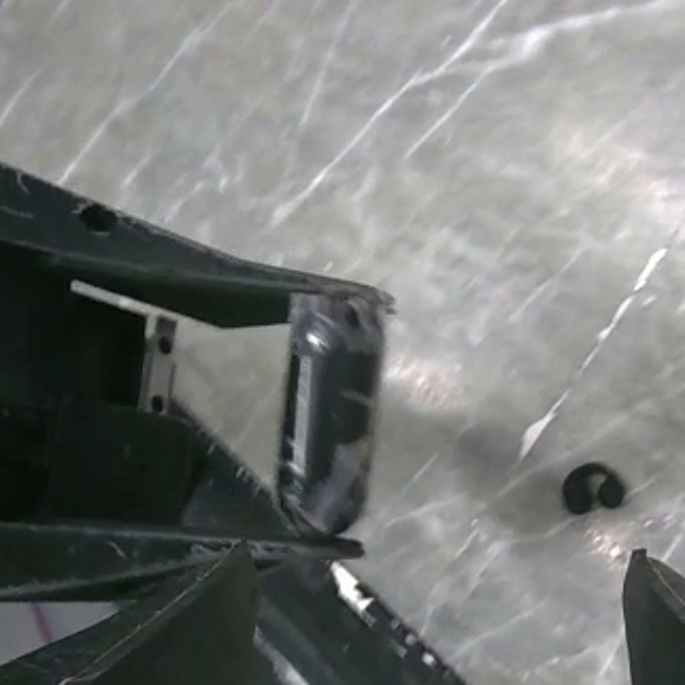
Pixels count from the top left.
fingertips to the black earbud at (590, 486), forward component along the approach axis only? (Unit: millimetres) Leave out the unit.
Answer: 149
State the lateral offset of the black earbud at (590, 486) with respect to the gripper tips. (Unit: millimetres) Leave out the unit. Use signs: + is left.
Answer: -58
